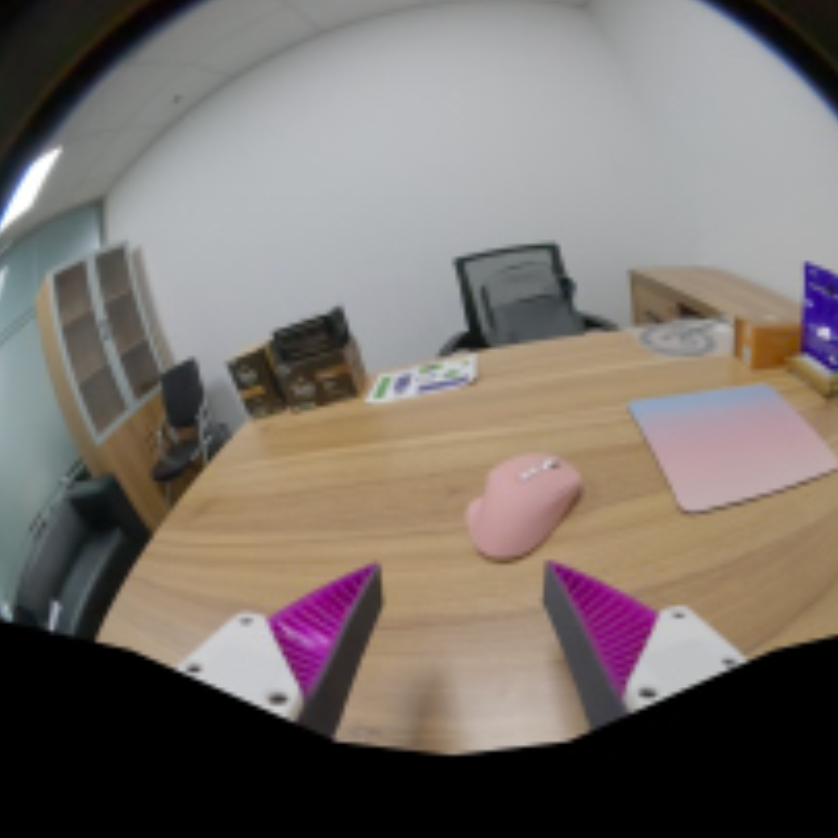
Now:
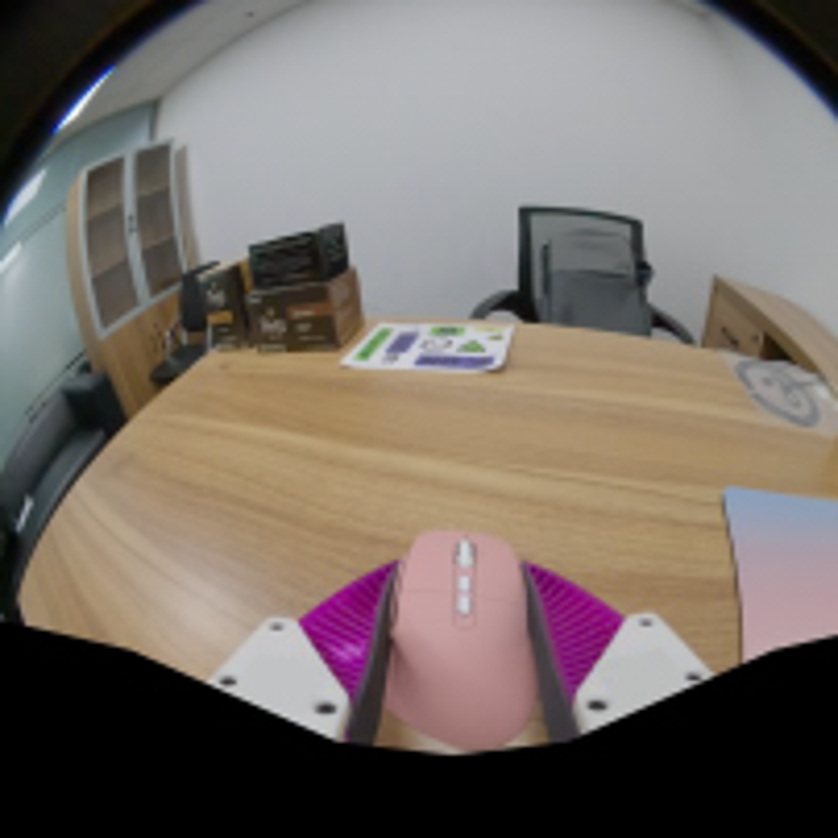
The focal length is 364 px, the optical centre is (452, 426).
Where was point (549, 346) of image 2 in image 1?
[503, 360]
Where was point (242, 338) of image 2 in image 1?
[275, 405]
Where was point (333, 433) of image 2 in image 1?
[383, 438]
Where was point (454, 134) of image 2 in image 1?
[384, 205]
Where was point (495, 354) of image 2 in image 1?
[468, 373]
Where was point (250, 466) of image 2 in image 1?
[333, 469]
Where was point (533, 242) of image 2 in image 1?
[472, 287]
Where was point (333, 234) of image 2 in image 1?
[336, 314]
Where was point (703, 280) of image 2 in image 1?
[622, 279]
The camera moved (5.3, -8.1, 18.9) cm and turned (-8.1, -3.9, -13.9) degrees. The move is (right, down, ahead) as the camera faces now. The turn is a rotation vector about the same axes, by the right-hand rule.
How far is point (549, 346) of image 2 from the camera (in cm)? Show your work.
Match in image 1: (503, 360)
Lens distortion: small
Corrected for the turn = (503, 360) rotated by (8.1, 3.9, 13.9) degrees = (552, 323)
Disparity in y = 323 - 346 = -23 px
Pixels from centre = 323 - 426 = -103 px
Depth = (focal length × move down - pixels from centre × move ahead) / disparity = (364 × (-8.1) - (-103) × 18.9) / (-23) = (-2948.4 - (-1946.7)) / (-23) = -1001.7 / (-23) = 43.6 cm
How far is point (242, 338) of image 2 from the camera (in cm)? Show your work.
Match in image 1: (275, 405)
Lens distortion: too large to triangulate
Depth ≈ 50.8 cm
